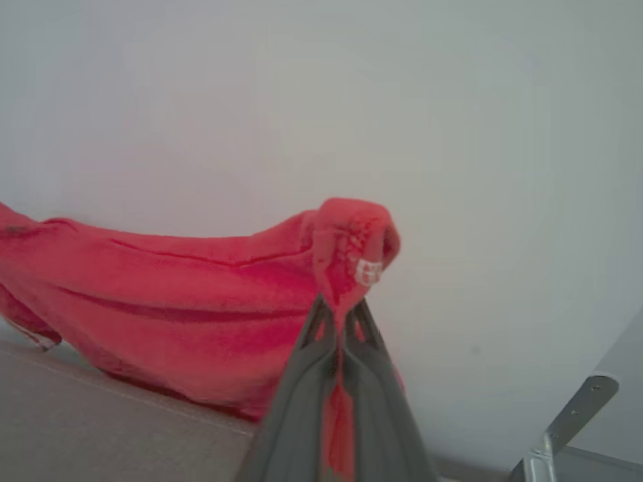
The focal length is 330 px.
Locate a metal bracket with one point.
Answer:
(567, 414)

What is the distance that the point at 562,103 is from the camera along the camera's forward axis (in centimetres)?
17.7

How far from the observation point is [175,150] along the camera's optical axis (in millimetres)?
265

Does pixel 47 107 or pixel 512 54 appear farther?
pixel 47 107

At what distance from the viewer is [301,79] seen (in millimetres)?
205

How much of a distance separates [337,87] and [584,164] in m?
0.158

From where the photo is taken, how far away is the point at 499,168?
0.205 metres

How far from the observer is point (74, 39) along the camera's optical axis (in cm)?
22.3

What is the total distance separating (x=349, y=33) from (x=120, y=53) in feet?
0.508

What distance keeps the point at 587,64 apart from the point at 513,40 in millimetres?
41

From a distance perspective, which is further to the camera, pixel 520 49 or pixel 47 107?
pixel 47 107

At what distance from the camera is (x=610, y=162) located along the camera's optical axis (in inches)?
7.35

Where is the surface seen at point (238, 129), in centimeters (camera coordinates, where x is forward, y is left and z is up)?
(23.7, 5.9, 7.9)

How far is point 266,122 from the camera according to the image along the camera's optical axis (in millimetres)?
227

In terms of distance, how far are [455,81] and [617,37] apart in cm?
8.0

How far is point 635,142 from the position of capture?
7.01 inches

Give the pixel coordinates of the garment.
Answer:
(175, 301)

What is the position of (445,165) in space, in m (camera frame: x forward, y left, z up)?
(0.212, -0.081, 0.049)

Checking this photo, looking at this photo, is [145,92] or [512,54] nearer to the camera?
[512,54]
